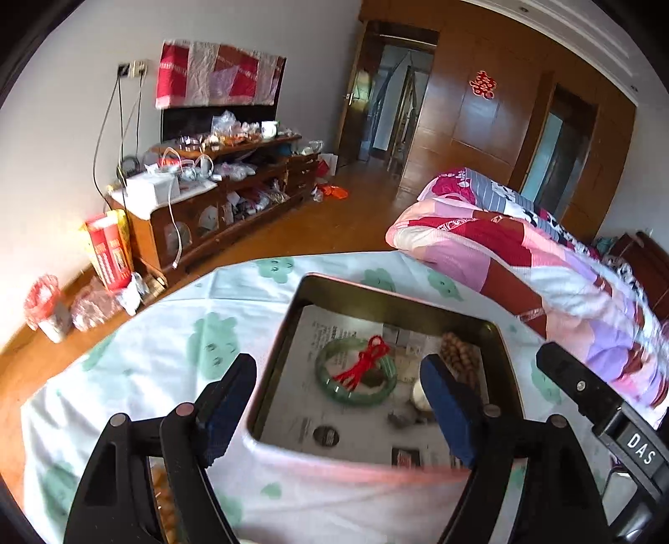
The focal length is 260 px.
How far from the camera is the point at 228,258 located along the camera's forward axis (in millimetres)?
1230

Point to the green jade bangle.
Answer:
(356, 379)

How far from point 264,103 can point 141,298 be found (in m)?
1.369

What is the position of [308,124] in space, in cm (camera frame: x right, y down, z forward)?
(-27.4, -154.9, 206.6)

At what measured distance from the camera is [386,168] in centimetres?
368.5

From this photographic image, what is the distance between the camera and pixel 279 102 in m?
1.571

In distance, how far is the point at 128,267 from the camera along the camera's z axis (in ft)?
2.932

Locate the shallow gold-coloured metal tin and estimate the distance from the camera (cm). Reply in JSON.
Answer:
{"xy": [379, 299], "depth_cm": 23.1}

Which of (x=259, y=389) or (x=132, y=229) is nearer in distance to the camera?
(x=259, y=389)

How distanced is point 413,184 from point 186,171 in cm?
253.6

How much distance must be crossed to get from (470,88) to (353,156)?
1.900 meters

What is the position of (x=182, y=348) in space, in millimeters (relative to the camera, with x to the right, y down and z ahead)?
(-128, 49, 181)

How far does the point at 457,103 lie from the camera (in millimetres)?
1997

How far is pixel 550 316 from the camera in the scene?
0.407 meters

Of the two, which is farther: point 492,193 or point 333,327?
point 492,193

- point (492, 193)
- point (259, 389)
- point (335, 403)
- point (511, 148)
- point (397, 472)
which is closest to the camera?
point (397, 472)

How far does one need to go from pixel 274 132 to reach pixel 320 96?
128.6 centimetres

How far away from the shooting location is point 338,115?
2.477m

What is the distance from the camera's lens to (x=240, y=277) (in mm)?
258
